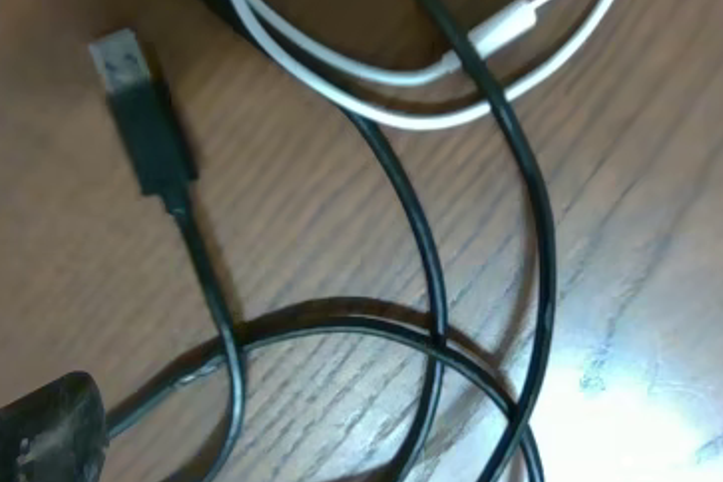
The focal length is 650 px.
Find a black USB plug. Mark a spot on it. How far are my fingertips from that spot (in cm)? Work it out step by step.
Where the fingertips would meet: pixel (417, 443), depth ~ 9.5 cm
Black USB plug: pixel (138, 96), depth ~ 15.7 cm
Forward = object depth - fingertip depth = 15.7 - 9.5 = 6.2 cm
Right of the fingertips ~ -6.8 cm
Down from the fingertips ~ -6.2 cm
Straight-line distance = sqrt(forward**2 + right**2 + down**2) = sqrt(6.2**2 + (-6.8)**2 + (-6.2)**2) = 11.1 cm
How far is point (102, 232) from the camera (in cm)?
16.8
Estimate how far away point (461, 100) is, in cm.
16.5
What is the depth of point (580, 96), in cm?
16.7
